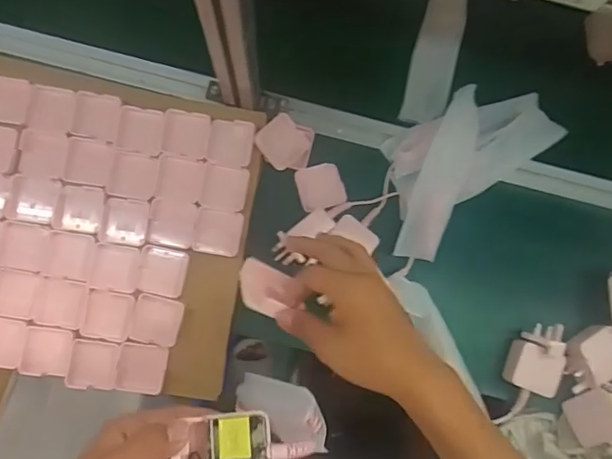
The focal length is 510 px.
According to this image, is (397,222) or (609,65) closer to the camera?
(397,222)

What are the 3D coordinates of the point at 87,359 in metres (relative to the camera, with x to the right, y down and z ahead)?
(-0.280, 0.167, 0.652)

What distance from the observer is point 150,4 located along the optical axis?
94.1cm

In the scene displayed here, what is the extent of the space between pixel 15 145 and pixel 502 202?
66.9cm

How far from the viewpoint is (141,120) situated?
2.214 feet

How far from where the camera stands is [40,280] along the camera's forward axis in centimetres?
65.7

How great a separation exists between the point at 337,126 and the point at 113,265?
362 mm

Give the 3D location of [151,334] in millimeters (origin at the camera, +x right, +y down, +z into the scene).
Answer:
(-201, 136, 662)

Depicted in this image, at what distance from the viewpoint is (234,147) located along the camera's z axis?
2.244ft

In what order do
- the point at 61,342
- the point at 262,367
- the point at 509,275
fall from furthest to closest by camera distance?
1. the point at 262,367
2. the point at 509,275
3. the point at 61,342

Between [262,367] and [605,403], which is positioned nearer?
[605,403]

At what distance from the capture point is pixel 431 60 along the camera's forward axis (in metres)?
0.753

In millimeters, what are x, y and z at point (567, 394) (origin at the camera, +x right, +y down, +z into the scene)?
(350, 222, 693)

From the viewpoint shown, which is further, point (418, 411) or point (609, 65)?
point (609, 65)

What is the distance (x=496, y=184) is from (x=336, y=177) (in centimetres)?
22.7

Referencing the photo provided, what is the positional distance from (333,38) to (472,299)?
414 millimetres

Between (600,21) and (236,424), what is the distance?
0.748 meters

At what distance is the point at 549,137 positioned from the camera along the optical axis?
0.718 m

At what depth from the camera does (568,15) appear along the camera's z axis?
0.775 meters

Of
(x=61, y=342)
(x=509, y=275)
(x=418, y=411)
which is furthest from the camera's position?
(x=509, y=275)

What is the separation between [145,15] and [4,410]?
74.6 cm

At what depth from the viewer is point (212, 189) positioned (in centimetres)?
68.1

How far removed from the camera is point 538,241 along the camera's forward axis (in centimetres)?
71.4
